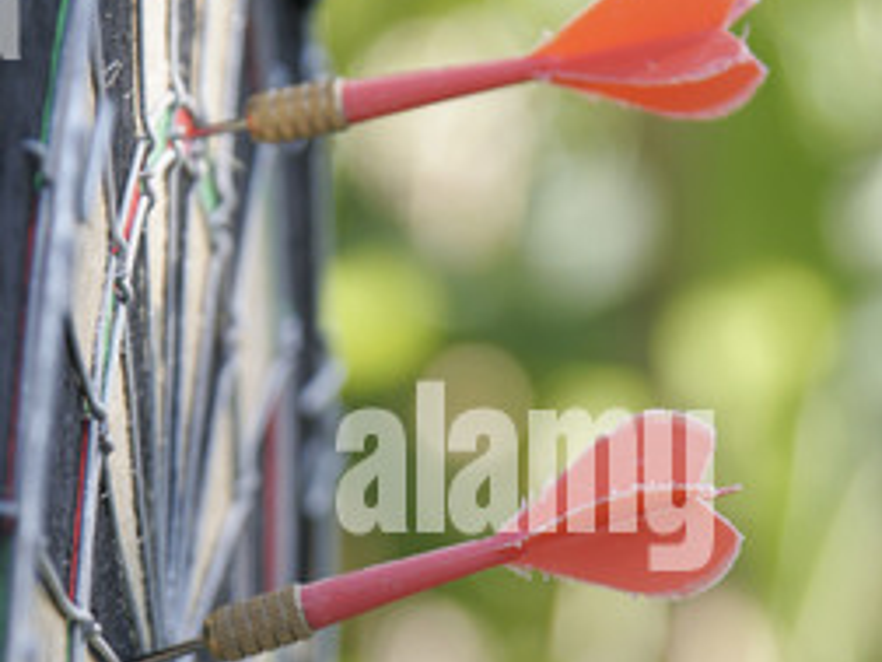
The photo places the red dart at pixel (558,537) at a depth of 56.4 centimeters.
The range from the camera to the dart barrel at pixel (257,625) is 56.3 centimeters.
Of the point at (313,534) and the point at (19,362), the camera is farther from the point at (313,534).
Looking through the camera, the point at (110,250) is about 53.9 centimeters away.
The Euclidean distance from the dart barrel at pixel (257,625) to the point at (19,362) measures 9.5 centimeters.
